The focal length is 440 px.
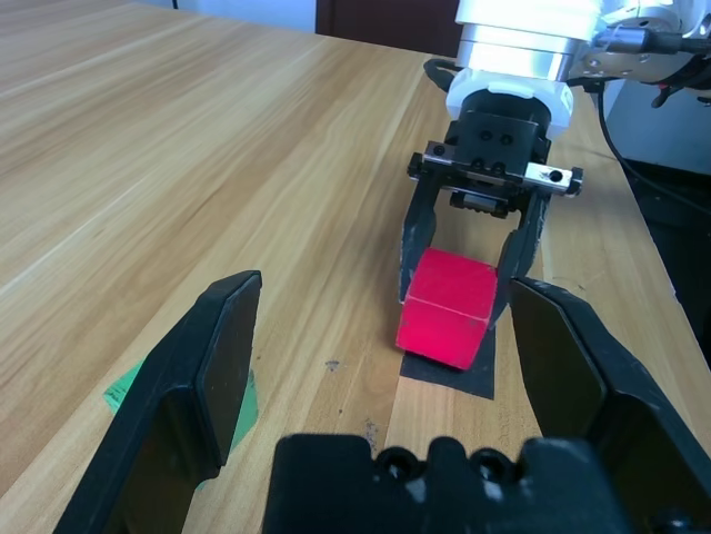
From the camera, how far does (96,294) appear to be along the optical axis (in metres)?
0.248

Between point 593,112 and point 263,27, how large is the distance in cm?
52.5

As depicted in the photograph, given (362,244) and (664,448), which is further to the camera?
(362,244)

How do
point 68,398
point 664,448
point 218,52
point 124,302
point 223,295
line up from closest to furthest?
point 664,448, point 223,295, point 68,398, point 124,302, point 218,52

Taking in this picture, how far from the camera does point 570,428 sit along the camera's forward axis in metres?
0.087

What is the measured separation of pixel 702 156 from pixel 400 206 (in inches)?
78.41

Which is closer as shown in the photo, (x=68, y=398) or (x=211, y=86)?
(x=68, y=398)

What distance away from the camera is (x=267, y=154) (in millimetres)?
389

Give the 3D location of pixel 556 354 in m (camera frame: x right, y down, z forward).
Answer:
(0.044, 0.018, 0.095)

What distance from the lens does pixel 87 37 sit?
594 mm

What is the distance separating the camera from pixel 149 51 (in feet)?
1.883

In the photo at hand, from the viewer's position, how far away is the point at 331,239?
1.003 feet

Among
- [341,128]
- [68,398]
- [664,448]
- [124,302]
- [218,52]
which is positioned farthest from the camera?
[218,52]

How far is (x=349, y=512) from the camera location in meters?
0.055

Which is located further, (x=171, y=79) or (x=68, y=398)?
(x=171, y=79)

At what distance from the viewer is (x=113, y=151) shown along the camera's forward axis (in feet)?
1.206

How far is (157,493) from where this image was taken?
0.069 m

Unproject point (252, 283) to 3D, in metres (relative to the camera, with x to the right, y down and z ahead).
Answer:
(-0.026, 0.003, 0.112)

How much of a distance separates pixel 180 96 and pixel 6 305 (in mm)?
311

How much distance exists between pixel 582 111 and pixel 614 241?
0.938ft

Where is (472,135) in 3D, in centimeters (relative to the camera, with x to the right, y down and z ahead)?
(6.2, -7.2, 23.2)

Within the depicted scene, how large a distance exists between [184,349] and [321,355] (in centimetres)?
15.2

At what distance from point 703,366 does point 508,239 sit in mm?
140
